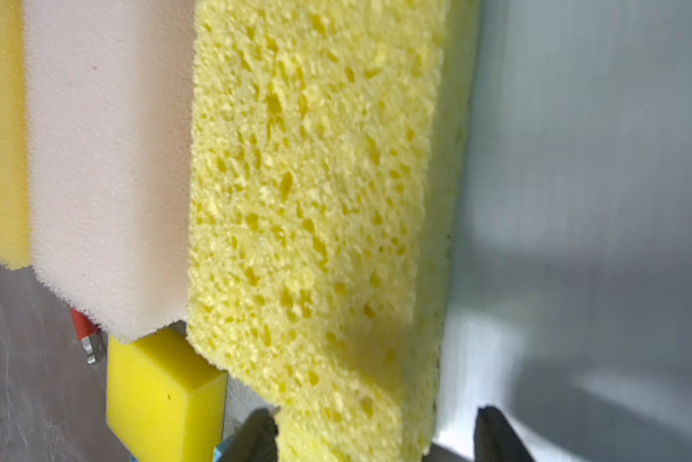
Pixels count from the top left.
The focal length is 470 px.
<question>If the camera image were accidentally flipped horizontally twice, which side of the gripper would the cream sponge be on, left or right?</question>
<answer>left</answer>
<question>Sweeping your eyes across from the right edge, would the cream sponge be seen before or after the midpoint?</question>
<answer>after</answer>
